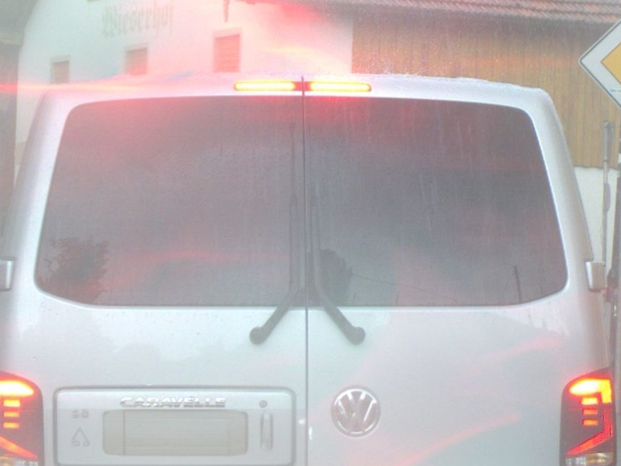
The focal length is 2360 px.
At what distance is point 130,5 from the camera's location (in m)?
41.5

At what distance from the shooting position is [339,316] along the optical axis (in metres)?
6.34

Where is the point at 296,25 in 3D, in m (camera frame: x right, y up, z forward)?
(-0.20, 3.07, 35.22)

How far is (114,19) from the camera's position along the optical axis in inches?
1667

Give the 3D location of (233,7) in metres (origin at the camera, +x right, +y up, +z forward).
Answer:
(-1.21, 3.52, 37.38)

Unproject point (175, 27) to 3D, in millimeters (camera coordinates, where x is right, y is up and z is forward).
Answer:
(-2258, 3422, 39646)

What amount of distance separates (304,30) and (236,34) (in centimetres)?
253

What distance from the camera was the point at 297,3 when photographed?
35.1 metres

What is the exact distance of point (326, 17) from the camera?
3490 cm

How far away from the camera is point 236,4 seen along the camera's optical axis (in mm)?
37363

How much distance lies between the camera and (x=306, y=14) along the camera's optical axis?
34860 millimetres

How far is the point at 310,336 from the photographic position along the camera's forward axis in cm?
630

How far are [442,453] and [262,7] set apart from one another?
99.1ft

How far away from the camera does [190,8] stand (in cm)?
3904
